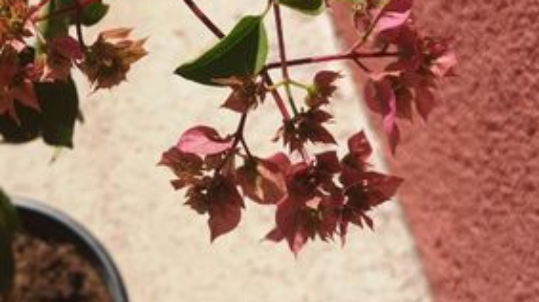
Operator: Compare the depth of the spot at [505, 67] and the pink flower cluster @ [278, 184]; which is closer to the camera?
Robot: The pink flower cluster @ [278, 184]
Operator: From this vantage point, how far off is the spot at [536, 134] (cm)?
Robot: 93.9 centimeters
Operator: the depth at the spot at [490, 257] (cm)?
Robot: 102.8 centimeters
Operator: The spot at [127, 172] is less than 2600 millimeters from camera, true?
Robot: Yes
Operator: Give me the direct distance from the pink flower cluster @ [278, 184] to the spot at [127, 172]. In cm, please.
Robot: 55.1 centimeters
